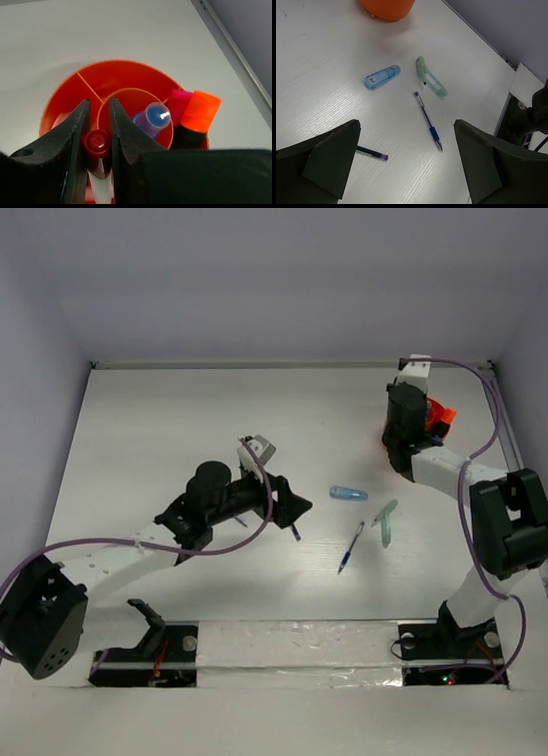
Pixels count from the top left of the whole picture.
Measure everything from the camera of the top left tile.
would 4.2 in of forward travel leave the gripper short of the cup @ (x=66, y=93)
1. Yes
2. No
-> 2.
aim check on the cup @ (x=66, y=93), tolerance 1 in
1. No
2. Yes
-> 1.
